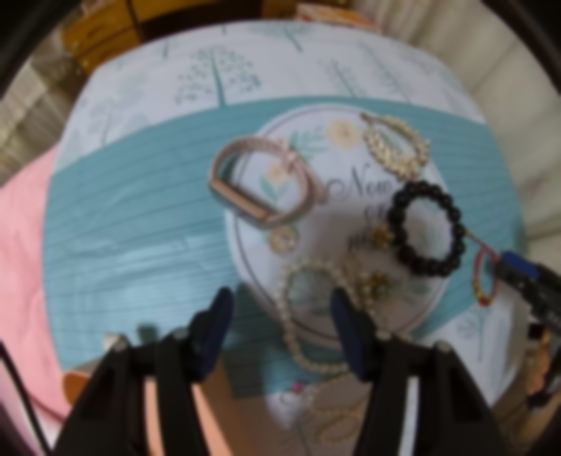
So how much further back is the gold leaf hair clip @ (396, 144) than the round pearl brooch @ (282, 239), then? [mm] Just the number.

25

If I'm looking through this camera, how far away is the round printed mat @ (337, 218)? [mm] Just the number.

149

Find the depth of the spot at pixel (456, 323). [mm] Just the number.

143

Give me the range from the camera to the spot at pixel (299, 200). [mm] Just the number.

135

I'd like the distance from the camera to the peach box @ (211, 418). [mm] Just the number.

75

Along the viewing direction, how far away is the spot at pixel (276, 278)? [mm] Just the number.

139

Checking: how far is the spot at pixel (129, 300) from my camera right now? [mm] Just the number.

126

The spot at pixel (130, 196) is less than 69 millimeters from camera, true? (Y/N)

N

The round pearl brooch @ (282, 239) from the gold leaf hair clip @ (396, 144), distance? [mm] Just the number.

142

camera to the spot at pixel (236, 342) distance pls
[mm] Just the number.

129

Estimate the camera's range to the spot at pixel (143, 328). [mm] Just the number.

124

